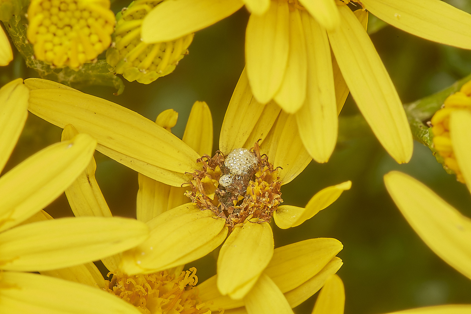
**What's the distance to pixel x=130, y=122 from the camera position? I need it in centimeters.**
About 6.3 cm from the camera.

**What's the distance to the yellow flower located at x=174, y=170 from the camera position? I need it in centimeters.**
About 6.5 cm from the camera.

**What's the distance to the yellow ray petal located at x=115, y=128 from the camera position? I need it in centimeters.**
About 6.3 cm from the camera.

**What's the distance to the brown withered floret located at x=239, y=191 from the camera position? I need it in centimeters.**
About 6.5 cm from the camera.

**What's the distance to pixel x=161, y=224 from the camera position? I need it in centimeters.**
About 6.1 cm from the camera.

